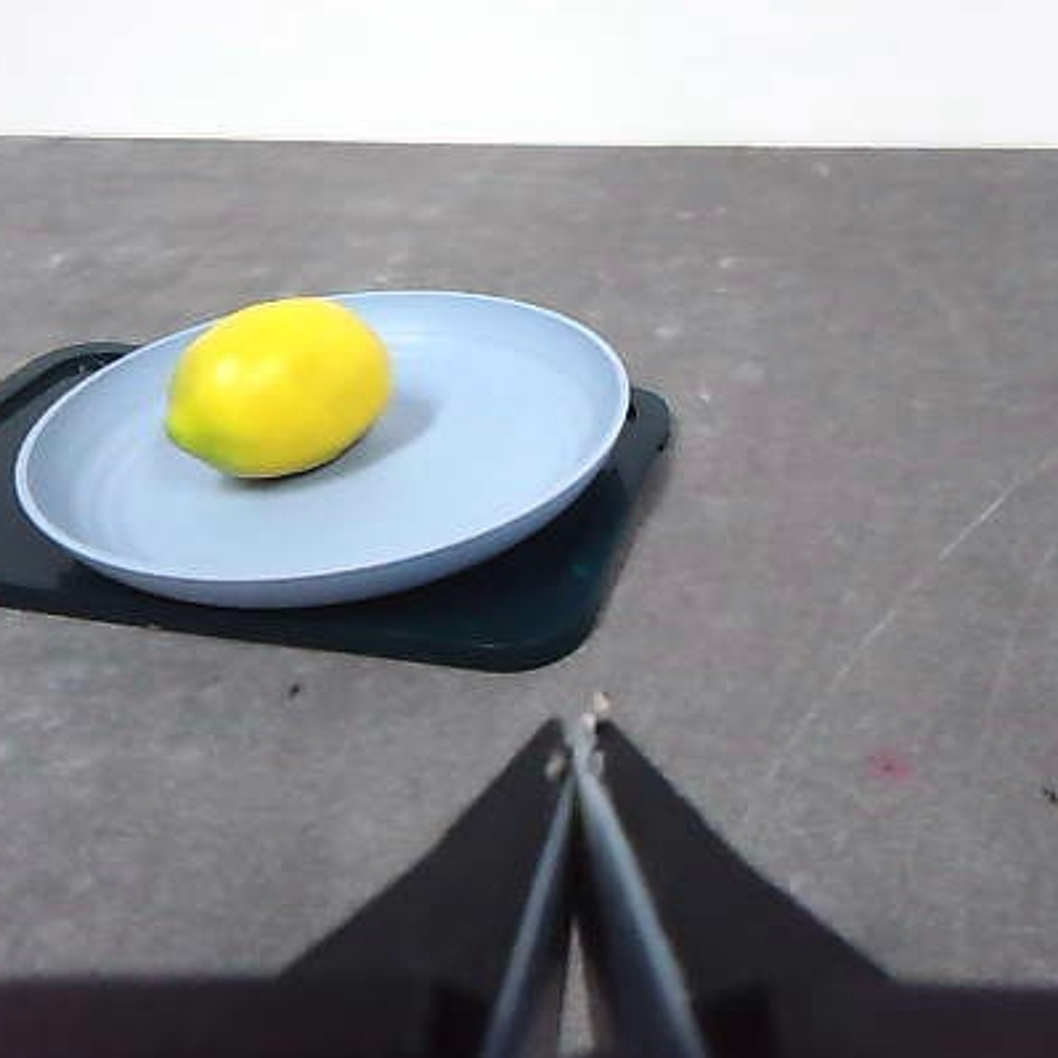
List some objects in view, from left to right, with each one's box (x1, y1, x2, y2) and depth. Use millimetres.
1. light blue plate: [16, 292, 628, 607]; 433 mm
2. yellow lemon: [164, 297, 392, 477]; 377 mm

